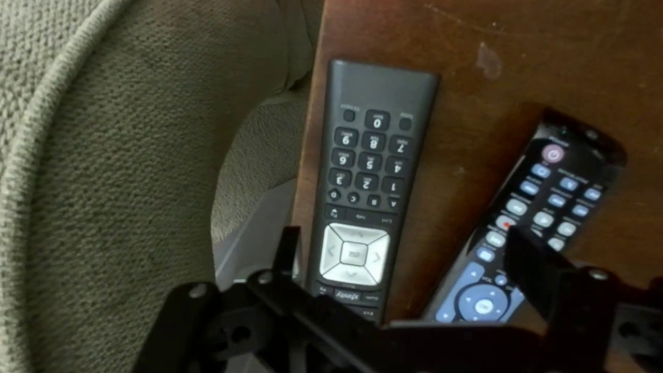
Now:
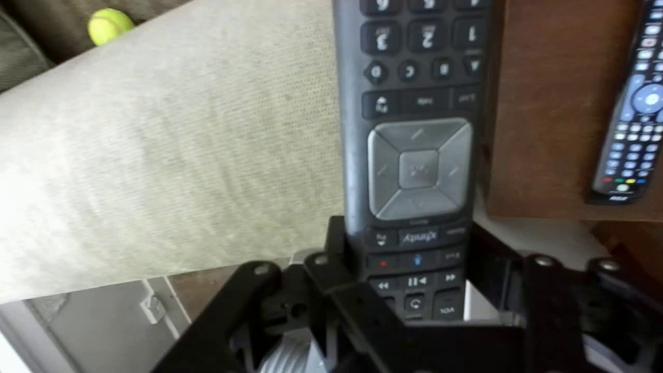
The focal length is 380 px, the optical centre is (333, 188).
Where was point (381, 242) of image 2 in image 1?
moved
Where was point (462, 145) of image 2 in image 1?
moved
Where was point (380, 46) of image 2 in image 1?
moved
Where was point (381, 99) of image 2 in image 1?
moved
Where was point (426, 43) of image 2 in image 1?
moved
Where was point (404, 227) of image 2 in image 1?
moved
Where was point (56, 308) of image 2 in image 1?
out of view
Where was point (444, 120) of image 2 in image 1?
moved
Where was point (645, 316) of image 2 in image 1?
on the gripper
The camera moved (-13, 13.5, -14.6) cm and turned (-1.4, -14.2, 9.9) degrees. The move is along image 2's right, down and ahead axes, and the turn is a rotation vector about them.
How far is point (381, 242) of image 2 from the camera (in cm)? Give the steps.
Match in image 1: it moved, so can't triangulate
Estimated depth ≈ 14.5 cm
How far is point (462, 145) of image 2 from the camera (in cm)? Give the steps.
Match in image 1: it moved, so can't triangulate
Estimated depth ≈ 13.5 cm
